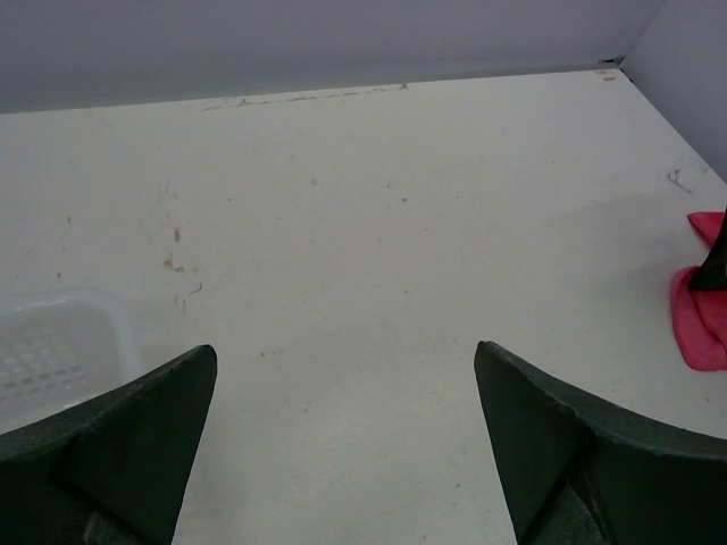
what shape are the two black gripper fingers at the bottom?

tapered wedges

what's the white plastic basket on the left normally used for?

It's normally used for holding or storing small items.

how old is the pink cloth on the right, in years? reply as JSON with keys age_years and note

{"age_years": null, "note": "can't tell the cloth's age from a photo"}

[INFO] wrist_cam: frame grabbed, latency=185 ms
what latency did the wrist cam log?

185 ms

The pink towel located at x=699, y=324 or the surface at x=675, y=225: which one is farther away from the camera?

surface at x=675, y=225

